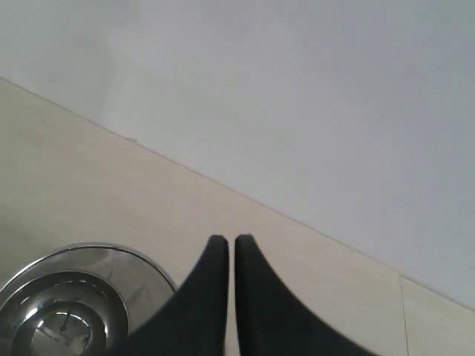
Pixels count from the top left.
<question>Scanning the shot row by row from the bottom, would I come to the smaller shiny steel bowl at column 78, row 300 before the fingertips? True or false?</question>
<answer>True.</answer>
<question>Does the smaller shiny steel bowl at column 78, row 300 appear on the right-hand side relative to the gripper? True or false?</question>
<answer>False.</answer>
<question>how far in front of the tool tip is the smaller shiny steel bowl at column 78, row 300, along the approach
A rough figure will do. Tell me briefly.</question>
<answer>9 inches along the approach axis.</answer>
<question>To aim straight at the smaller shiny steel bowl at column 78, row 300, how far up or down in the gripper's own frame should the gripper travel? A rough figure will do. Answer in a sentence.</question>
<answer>Offset is 8 inches down.</answer>
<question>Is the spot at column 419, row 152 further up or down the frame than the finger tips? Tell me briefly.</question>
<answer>In the frame, the spot at column 419, row 152 appears further up.</answer>
